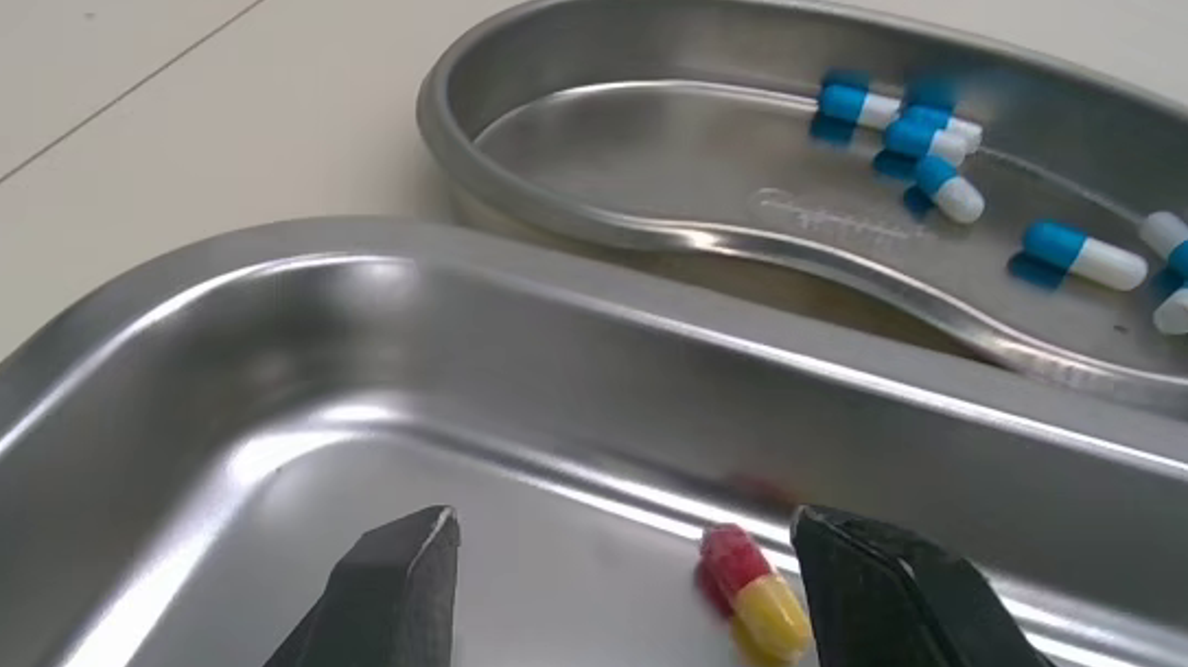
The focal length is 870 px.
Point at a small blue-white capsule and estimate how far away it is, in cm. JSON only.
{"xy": [1057, 243], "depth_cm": 18.0}
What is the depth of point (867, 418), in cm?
12.2
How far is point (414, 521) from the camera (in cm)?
11.2
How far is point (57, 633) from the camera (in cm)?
10.9
